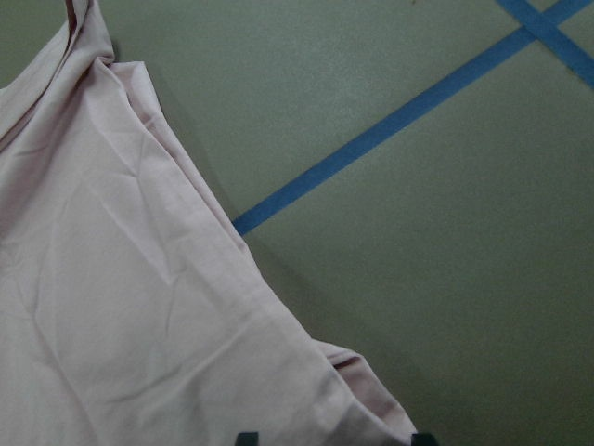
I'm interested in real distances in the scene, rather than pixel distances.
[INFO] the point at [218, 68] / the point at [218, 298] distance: 13.5 cm
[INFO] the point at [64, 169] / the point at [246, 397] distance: 17.4 cm
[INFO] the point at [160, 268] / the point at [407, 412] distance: 13.0 cm
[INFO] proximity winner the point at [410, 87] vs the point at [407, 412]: the point at [407, 412]
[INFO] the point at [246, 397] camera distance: 18.0 cm
